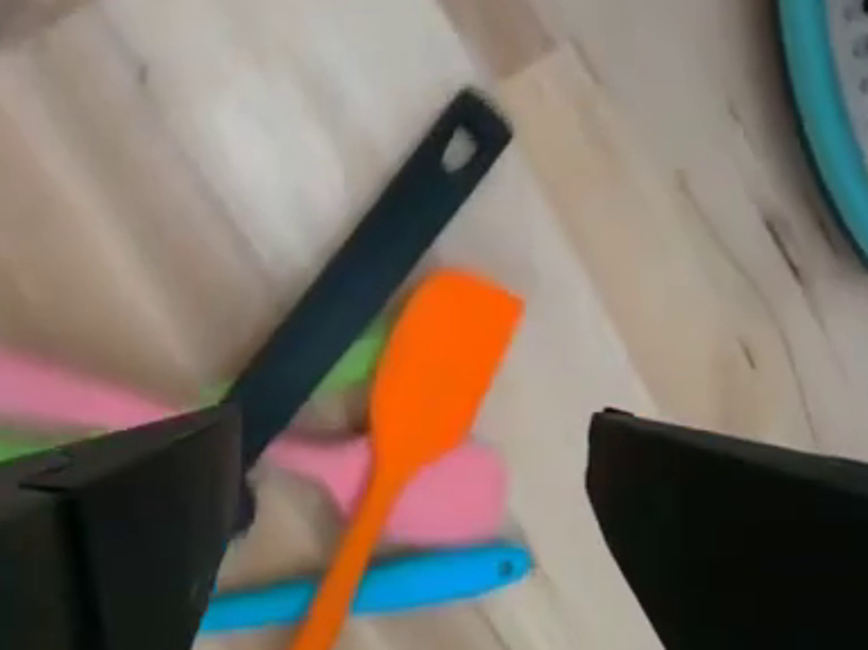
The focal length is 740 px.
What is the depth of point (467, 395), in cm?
25.0
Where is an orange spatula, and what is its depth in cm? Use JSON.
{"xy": [447, 345], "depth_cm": 24.6}
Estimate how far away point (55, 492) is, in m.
0.061
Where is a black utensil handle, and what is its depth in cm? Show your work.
Pixel: (377, 257)
Edge pixels: (332, 258), (386, 299)
Span in pixels = sqrt((386 - 332)^2 + (299 - 258)^2) = 68 px
True span ≈ 2.2 cm
Distance from the camera = focal length * true span / span in pixels = 740 * 2.2 / 68 = 23.9 cm
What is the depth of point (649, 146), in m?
0.269
